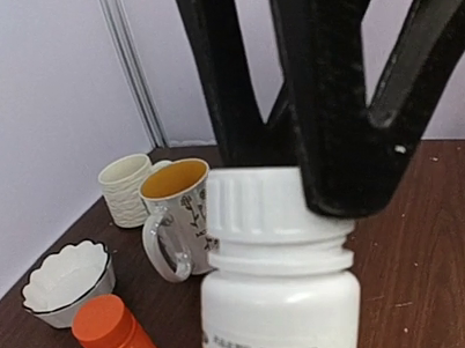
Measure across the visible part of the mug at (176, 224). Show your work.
Physical size ≈ 14.1 cm
Edge pixels: (171, 163), (182, 280)
Size in pixels = √((182 - 171)² + (280 - 163)²) = 118 px
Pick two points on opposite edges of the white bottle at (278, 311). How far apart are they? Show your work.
Physical size ≈ 2.9 cm
Edge pixels: (203, 311), (358, 311)
Size in pixels = 358 - 203 = 155 px
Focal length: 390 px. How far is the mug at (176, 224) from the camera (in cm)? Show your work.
Distance = focal length · physical size / size in pixels = 390 · 14.1 / 118 = 46.6 cm
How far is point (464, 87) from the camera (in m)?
0.61
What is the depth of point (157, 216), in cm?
39.5
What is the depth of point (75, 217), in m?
0.69
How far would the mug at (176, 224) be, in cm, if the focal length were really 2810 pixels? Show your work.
Distance = focal length · physical size / size in pixels = 2810 · 14.1 / 118 = 335.8 cm
